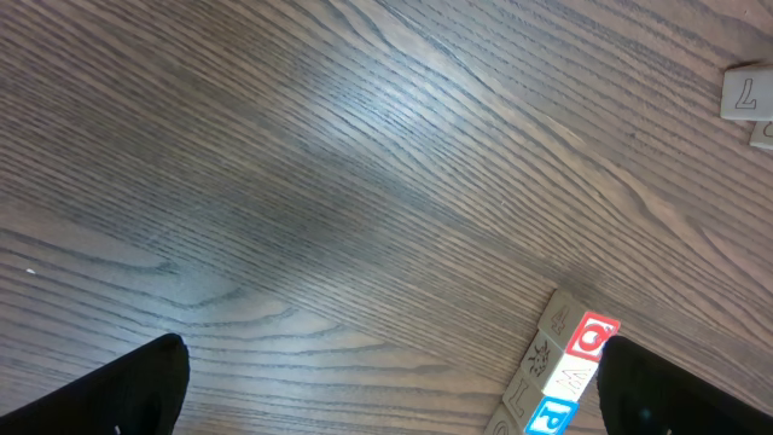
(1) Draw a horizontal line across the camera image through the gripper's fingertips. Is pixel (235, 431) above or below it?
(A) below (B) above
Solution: A
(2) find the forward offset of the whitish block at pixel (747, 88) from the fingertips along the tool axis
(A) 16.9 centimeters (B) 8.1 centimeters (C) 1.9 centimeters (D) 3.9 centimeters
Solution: A
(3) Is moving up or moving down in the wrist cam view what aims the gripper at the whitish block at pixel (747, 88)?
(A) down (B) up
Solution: B
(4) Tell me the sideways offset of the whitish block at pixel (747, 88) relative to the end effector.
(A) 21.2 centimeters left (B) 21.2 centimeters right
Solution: B
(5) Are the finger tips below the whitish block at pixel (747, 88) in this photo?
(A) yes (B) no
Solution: A
